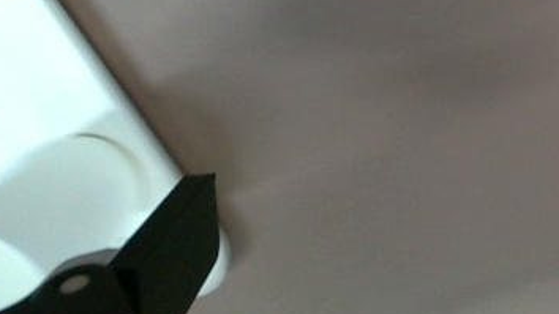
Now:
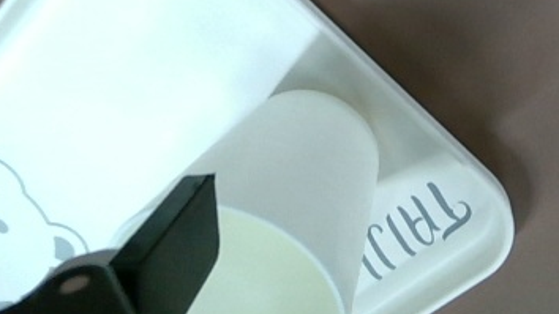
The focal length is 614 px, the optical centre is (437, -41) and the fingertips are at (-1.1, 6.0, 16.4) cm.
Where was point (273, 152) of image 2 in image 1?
[42, 186]
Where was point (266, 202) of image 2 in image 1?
[27, 233]
